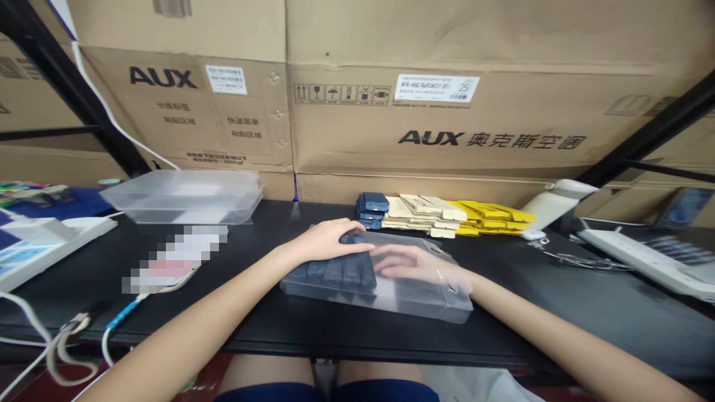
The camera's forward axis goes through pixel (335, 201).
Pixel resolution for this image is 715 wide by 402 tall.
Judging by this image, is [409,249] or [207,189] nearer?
[409,249]

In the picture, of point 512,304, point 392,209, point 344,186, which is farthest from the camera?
point 344,186

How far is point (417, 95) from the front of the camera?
0.329m

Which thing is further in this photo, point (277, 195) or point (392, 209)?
point (277, 195)

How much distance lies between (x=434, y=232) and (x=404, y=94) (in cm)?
37.9

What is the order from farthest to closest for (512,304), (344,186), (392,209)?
1. (344,186)
2. (392,209)
3. (512,304)

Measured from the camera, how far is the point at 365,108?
346mm

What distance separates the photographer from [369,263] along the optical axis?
268mm

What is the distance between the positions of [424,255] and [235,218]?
39.6cm

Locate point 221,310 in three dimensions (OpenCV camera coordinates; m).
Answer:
(-0.122, 0.155, 0.189)

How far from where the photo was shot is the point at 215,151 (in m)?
0.429

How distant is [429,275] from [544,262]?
0.316 meters

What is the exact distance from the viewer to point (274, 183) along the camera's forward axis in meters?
0.487

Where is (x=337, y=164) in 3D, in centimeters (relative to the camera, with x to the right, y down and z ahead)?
(0.8, -12.2, 43.8)

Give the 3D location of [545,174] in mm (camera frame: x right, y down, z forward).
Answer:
(516, -88, 431)

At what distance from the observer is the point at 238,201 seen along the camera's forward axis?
41.6 cm

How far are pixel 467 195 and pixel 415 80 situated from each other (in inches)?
15.27

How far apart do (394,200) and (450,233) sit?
0.162m

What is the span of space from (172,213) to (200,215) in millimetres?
67

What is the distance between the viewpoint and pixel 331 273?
0.820ft

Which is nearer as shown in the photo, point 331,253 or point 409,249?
point 331,253

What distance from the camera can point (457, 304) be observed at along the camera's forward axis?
218 millimetres

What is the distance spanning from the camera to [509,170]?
42.6 centimetres
